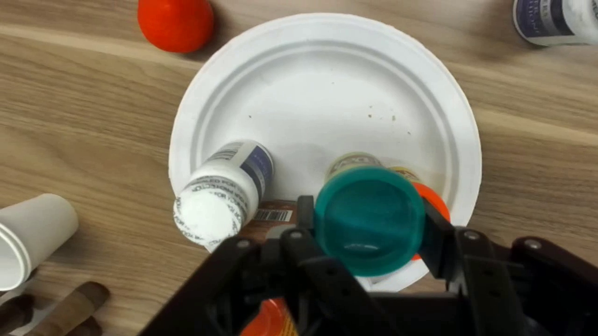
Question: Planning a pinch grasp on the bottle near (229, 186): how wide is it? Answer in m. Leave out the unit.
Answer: 0.044

